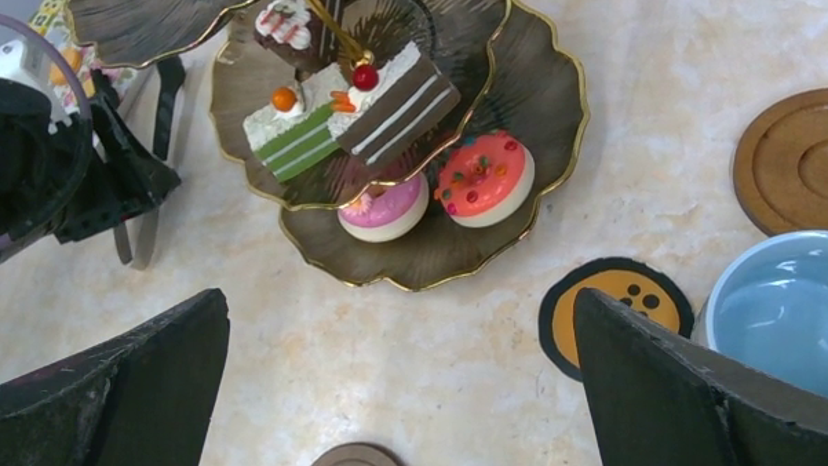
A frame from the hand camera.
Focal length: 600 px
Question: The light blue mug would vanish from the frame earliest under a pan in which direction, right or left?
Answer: Left

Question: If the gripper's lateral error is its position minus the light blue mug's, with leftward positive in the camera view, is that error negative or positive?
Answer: Positive

